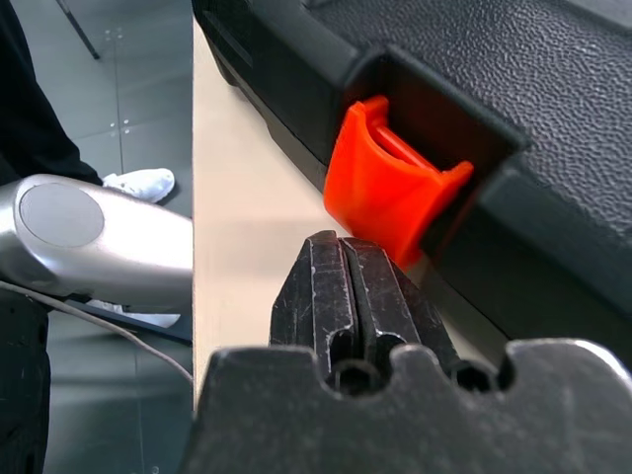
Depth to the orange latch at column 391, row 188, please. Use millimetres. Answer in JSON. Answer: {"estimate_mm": 80}
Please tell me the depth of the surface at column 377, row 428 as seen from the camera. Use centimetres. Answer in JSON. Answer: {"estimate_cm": 4.3}
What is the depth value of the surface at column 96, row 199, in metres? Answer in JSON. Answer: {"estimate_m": 0.298}
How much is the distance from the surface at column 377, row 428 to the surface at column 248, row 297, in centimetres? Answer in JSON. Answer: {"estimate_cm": 8.2}
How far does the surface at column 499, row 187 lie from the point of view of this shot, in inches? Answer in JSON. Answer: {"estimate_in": 2.9}
